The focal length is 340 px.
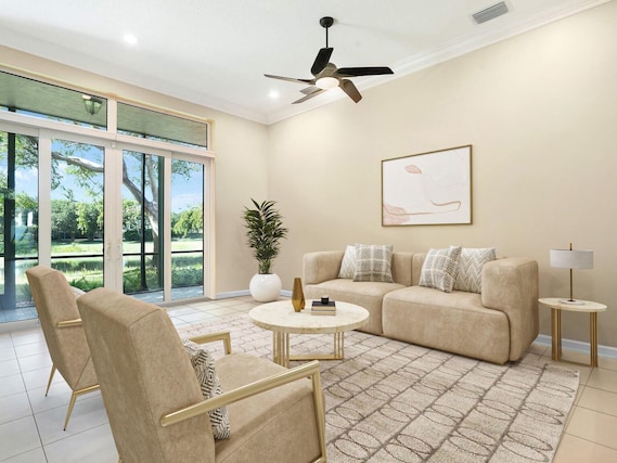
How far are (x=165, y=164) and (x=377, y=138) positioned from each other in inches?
127

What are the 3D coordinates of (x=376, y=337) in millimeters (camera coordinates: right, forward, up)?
(726, 3623, -1135)

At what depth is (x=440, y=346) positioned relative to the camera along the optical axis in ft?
10.3

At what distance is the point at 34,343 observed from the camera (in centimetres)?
341

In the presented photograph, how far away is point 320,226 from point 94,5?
3859mm

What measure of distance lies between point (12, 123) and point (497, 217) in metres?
5.58

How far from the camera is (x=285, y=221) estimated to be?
19.9 ft

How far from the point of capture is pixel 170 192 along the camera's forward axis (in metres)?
5.21

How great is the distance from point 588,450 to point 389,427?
980 mm

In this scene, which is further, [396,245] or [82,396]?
[396,245]

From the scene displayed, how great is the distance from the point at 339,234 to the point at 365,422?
3.46 meters

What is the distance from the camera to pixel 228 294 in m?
5.78

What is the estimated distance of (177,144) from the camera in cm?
523

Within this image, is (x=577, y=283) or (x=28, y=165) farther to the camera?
(x=28, y=165)

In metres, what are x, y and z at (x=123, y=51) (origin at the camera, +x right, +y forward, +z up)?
(-2.29, 4.12, 2.22)

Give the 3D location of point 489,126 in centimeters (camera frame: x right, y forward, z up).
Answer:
(201, 380, 117)

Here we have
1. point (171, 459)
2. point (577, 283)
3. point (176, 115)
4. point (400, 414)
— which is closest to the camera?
point (171, 459)

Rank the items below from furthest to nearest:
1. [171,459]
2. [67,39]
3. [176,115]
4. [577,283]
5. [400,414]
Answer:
[176,115]
[67,39]
[577,283]
[400,414]
[171,459]

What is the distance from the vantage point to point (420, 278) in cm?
391

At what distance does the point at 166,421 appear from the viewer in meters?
0.94

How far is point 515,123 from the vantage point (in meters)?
3.63

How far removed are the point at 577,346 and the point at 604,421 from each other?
4.78 feet

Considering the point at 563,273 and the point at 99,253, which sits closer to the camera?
the point at 563,273
